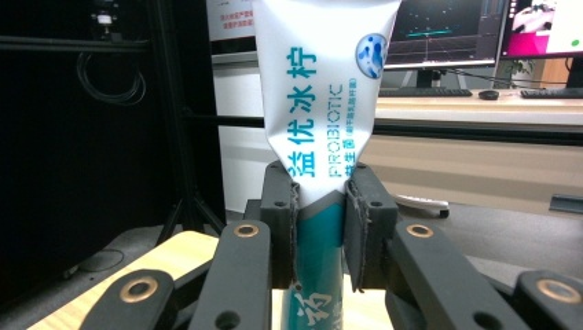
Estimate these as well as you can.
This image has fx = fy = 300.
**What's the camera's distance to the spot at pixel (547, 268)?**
1.273 meters

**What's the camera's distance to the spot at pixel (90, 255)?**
1.304 meters

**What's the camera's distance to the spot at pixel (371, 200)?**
0.078 meters

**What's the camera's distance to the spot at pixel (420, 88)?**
1.539 meters

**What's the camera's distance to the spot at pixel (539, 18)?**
1.210 meters

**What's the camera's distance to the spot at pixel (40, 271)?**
1.164 meters

